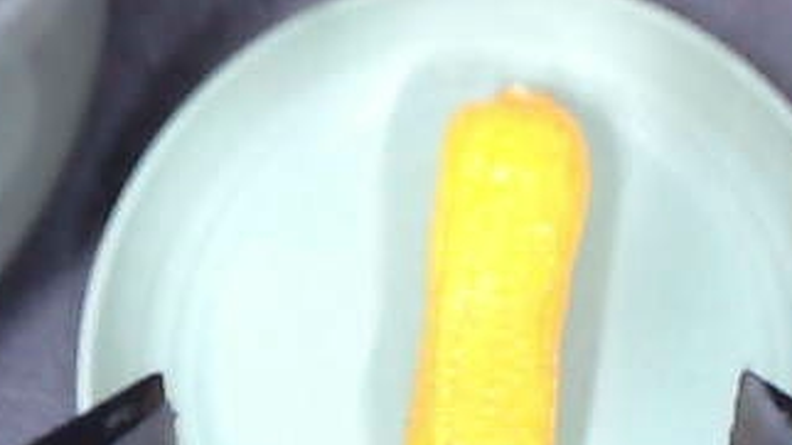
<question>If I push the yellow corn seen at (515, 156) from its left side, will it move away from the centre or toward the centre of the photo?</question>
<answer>Away from the centre.</answer>
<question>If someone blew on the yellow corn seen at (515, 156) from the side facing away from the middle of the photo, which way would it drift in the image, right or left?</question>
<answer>Left.</answer>
